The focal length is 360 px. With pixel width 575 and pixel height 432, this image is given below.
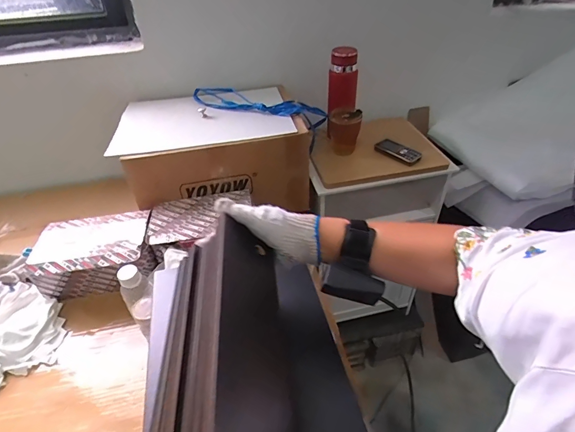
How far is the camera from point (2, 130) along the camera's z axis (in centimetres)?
119.0

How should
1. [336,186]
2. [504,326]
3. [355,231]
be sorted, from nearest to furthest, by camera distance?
[504,326]
[355,231]
[336,186]

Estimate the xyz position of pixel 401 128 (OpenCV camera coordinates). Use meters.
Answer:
(0.360, -0.275, 1.124)

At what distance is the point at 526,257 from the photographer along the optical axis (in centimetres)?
28.4

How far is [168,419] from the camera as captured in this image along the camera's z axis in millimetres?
291

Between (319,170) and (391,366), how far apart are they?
89.2cm

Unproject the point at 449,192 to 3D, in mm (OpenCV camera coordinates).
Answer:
(479, -70, 1057)

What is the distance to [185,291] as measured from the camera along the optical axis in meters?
0.414

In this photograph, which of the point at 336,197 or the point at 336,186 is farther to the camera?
the point at 336,197

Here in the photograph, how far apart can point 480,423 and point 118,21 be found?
71.09 inches

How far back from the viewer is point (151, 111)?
974 mm

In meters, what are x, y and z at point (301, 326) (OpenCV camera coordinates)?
(0.023, 0.185, 0.600)

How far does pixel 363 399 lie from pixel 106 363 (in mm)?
1027

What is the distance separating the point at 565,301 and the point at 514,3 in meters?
1.245

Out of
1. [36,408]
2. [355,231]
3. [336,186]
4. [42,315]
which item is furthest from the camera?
[336,186]

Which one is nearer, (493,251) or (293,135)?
(493,251)

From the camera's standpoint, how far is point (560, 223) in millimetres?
895

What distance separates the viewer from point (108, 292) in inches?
31.27

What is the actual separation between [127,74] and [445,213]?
107.5 cm

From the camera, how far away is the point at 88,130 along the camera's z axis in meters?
1.260

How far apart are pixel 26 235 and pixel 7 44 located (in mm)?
531

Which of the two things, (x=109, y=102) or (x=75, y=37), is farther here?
(x=109, y=102)

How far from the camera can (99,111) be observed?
1208mm
